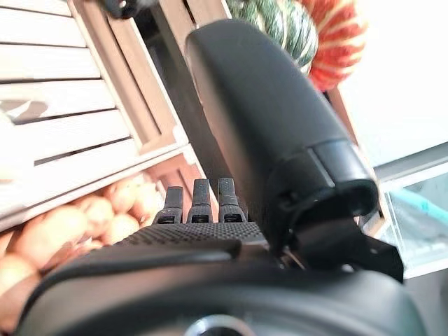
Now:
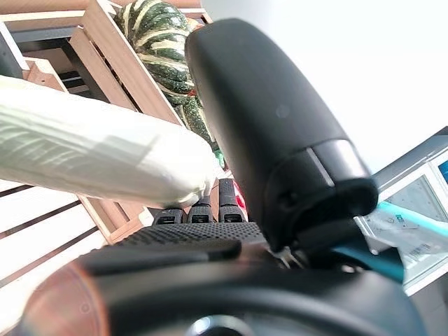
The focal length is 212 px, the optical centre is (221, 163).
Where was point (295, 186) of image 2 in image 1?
on the gripper
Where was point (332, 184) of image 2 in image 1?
on the gripper
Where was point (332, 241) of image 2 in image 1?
on the gripper
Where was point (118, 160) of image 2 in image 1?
out of view
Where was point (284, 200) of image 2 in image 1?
on the gripper
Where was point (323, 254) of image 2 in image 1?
on the gripper
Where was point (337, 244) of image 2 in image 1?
on the gripper
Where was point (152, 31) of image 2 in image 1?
out of view
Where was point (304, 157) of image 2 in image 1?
on the gripper
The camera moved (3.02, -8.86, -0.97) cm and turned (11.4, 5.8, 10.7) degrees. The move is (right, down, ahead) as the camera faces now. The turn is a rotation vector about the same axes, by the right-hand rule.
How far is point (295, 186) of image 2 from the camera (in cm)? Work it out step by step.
Same point in image 1: it moves with the camera, so can't triangulate
Estimated depth ≈ 5.6 cm
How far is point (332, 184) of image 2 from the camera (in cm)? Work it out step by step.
Same point in image 1: it moves with the camera, so can't triangulate
Estimated depth ≈ 5.3 cm
